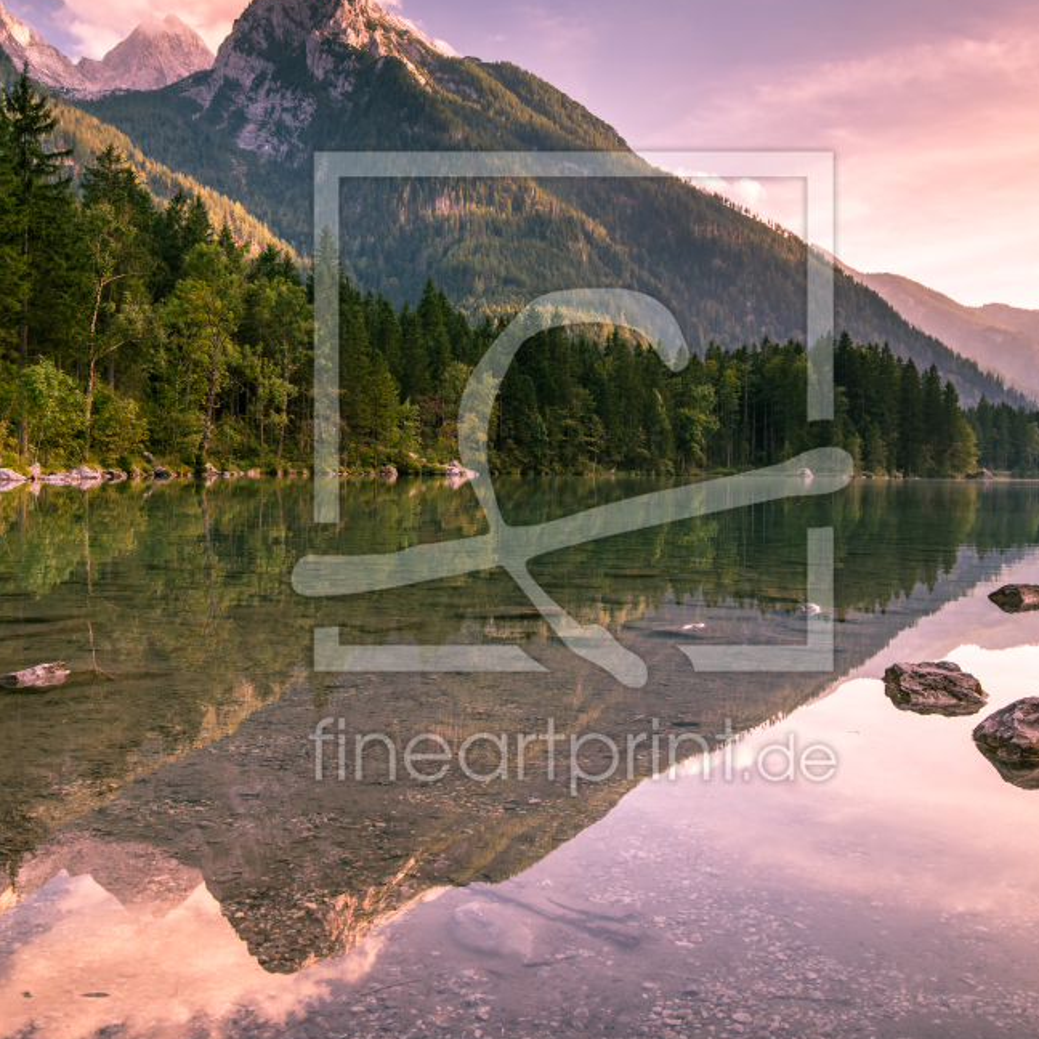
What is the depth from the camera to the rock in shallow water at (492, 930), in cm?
384.8
